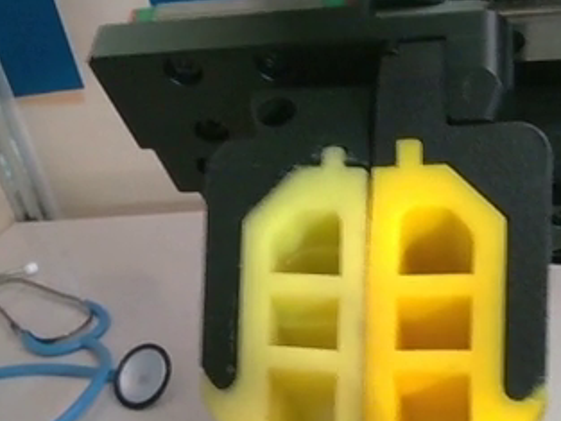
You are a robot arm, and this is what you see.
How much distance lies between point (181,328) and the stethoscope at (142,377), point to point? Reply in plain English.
That's roughly 7.0 cm.
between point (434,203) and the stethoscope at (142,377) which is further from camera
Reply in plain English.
My answer is the stethoscope at (142,377).
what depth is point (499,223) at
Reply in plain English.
Close to 9.6 cm.
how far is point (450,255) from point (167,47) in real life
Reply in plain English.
Approximately 5.7 cm.
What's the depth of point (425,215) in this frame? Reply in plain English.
It's roughly 10.1 cm from the lens.
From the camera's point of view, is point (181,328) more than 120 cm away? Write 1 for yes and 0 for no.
0
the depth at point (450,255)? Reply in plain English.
The camera is 10.4 cm from point (450,255).
